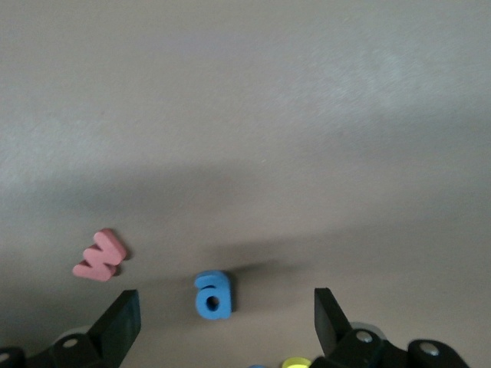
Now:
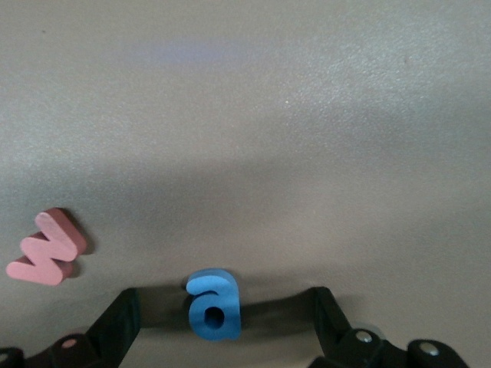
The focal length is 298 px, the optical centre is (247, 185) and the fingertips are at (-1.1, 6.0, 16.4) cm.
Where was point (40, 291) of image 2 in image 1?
[93, 285]
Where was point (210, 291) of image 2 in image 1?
[210, 285]
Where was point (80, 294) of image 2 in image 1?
[120, 287]
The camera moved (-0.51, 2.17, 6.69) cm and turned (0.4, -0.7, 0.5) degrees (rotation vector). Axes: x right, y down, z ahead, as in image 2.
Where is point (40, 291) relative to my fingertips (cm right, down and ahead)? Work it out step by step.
Same point in image 1: (93, 285)
Lens distortion: small
With the camera's turn undone = (93, 285) rotated by (-0.4, 0.7, -0.5) degrees = (98, 288)
Disparity in x = 98 - 40 = 58 px
Pixels from centre = 98 - 247 = -149 px
Depth = (focal length * move right - pixels from centre * move ahead) / disparity = (298 * (-0.51) - (-149) * 6.69) / 58 = (-151.98 - (-996.81)) / 58 = 844.83 / 58 = 14.6 cm
Right of the camera ≈ -10.3 cm
Down from the camera ≈ 5.3 cm
Offset = (right, down, depth) - fingertips = (-10.3, 5.3, 14.6) - (-1.1, 6.0, 16.4) = (-9.2, -0.7, -1.8) cm
Would the fingertips close on that exact spot? no
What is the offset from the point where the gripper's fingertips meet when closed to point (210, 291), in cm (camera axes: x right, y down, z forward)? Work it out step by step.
Same point in image 1: (210, 285)
Lens distortion: small
With the camera's turn undone = (210, 285) rotated by (-0.4, 0.7, -0.5) degrees = (214, 287)
Disparity in x = 214 - 210 = 4 px, too small to triangulate
Estimated depth ≈ 13.9 cm
Right of the camera = (x - centre x) * depth / focal length = (210 - 247) * 13.9 / 298 = -1.7 cm
Down from the camera = (y - centre y) * depth / focal length = (291 - 185) * 13.9 / 298 = 4.9 cm
Offset = (right, down, depth) - fingertips = (-1.7, 4.9, 13.9) - (-1.1, 6.0, 16.4) = (-0.6, -1.1, -2.5) cm
Would the fingertips close on that exact spot? maybe
